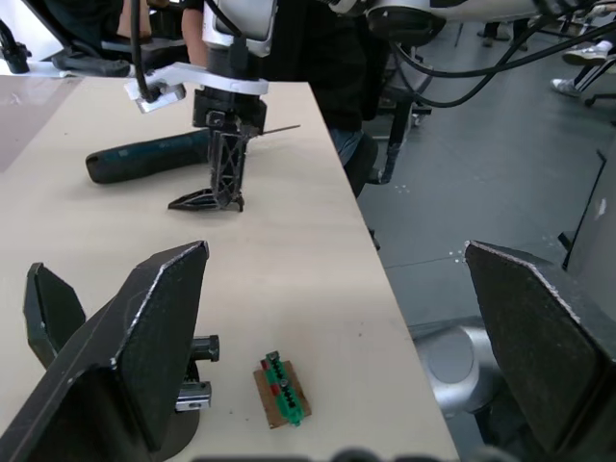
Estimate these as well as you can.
Prompt: What depth would a depth sensor at the camera report for the electric screwdriver at pixel (144, 160)?
1. 214 millimetres
2. 418 millimetres
Response: 2

Prompt: How far does the camera sit from the spot at pixel (186, 259)?
1. 128 millimetres
2. 196 millimetres
3. 84 millimetres
Response: 3

Prompt: depth of the spot at pixel (153, 277)
1. 140 millimetres
2. 71 millimetres
Response: 2

Prompt: How far is the spot at pixel (232, 410) from the electric screwdriver at pixel (144, 160)?
1. 165 millimetres
2. 292 millimetres
Response: 2

Prompt: Would you say the spot at pixel (232, 410) lies more than 500 millimetres from where the camera is?
1. No
2. Yes
Response: 1

